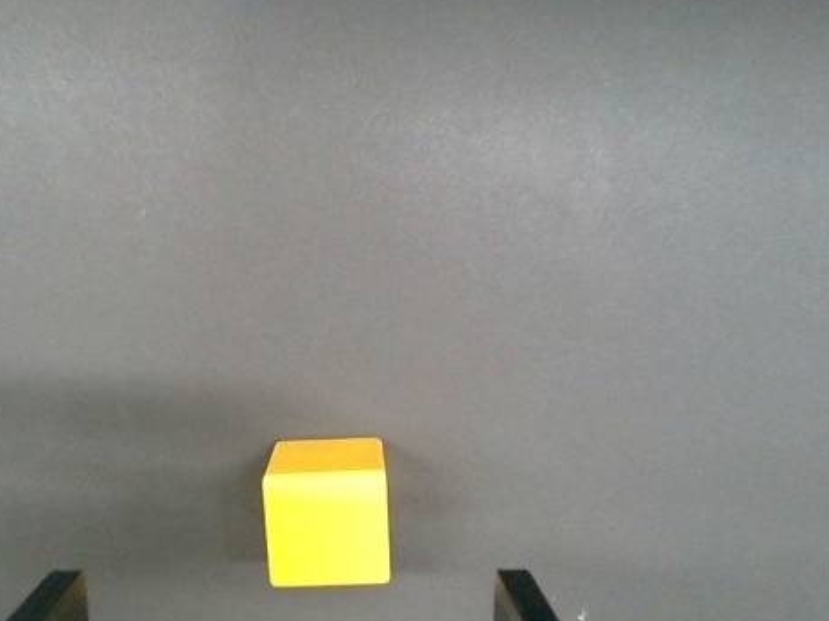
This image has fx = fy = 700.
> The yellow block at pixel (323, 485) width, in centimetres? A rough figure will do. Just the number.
5
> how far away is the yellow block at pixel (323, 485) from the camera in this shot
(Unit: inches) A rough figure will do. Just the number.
11
